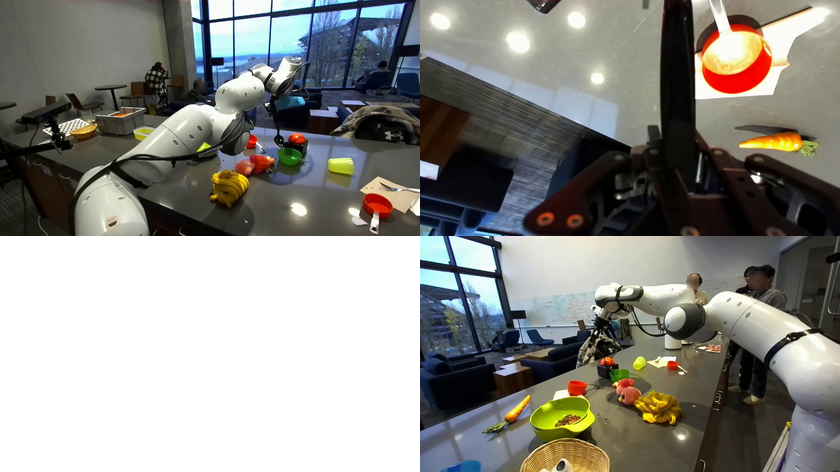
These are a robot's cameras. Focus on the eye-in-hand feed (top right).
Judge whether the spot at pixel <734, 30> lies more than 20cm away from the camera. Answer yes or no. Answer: Yes
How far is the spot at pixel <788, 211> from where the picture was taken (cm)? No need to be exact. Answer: 10cm
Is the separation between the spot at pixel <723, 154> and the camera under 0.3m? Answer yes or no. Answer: Yes
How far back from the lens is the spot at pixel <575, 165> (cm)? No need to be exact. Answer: 190cm
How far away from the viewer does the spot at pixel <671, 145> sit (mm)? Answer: 136mm
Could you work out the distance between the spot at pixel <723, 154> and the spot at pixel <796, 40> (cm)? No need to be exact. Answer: 31cm
